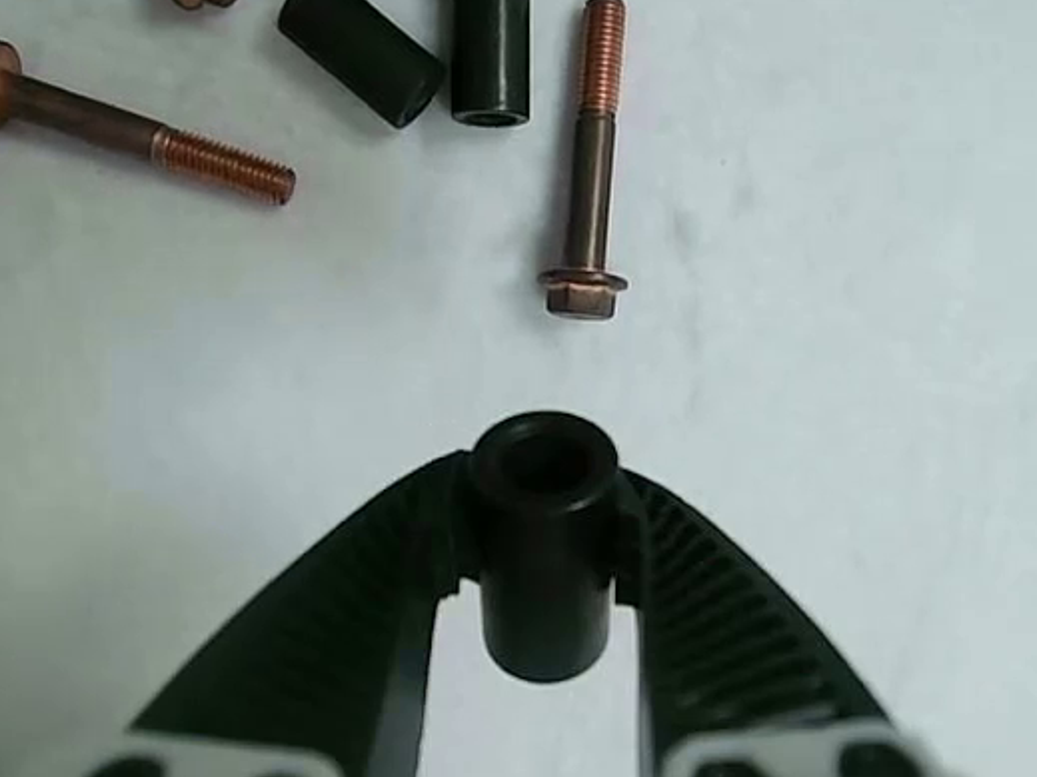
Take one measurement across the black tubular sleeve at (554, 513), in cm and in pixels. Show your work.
Real size ≈ 4.0 cm
Edges: (549, 411), (564, 680)
Apparent size = √((564 − 549)² + (680 − 411)²) = 269 px
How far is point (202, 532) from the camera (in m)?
0.208
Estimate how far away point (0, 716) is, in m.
0.206
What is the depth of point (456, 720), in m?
0.213
